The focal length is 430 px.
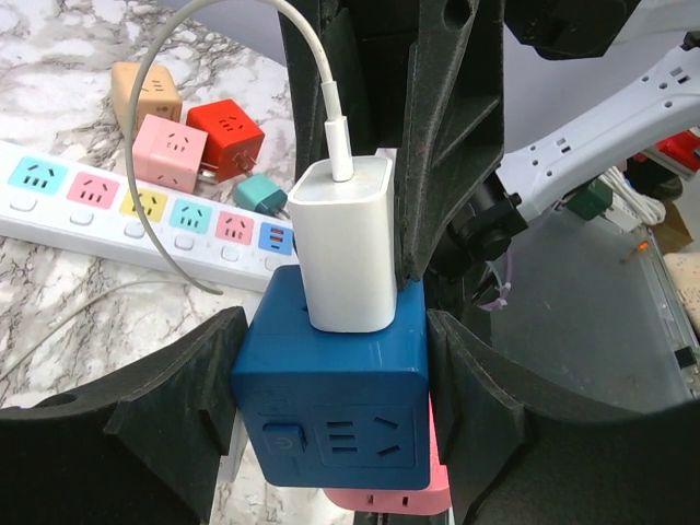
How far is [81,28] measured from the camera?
0.518 metres

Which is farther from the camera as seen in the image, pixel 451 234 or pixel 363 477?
pixel 451 234

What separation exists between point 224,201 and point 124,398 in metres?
0.420

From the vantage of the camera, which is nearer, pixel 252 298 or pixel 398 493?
pixel 398 493

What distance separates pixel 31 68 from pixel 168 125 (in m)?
0.185

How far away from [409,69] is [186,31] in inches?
23.63

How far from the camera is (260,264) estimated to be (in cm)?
41.3

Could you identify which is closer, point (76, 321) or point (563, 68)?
point (76, 321)

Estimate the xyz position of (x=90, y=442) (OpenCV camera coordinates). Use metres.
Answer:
(-0.037, 0.025, 0.060)

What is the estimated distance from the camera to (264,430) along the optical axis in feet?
0.432

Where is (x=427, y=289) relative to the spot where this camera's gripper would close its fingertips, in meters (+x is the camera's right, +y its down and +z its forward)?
(0.097, 0.007, 0.376)

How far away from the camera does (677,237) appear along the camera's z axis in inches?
90.05

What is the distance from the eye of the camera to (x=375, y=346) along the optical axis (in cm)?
12.5

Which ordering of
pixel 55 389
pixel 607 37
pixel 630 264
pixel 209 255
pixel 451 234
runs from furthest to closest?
pixel 630 264 → pixel 451 234 → pixel 209 255 → pixel 55 389 → pixel 607 37

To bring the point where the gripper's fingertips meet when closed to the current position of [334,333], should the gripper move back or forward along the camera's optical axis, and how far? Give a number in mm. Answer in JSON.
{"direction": "back", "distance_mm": 18}

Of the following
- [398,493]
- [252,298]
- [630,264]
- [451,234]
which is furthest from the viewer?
[630,264]

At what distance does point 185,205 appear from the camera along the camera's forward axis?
1.346 ft

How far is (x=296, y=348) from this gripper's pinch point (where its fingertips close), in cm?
2.4

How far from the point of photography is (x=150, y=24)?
0.578 m

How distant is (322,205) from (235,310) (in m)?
0.055

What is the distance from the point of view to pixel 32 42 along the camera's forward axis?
47.4 cm

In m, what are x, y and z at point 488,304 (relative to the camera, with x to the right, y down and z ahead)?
(0.177, 0.048, 0.562)

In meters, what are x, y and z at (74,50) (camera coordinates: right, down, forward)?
(-0.325, -0.253, 0.494)

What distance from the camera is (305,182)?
12.3 centimetres

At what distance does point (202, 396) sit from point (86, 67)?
537 mm

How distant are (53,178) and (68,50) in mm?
226

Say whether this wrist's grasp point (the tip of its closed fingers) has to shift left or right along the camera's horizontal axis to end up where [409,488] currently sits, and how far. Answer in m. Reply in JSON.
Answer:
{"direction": "right", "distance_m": 0.025}
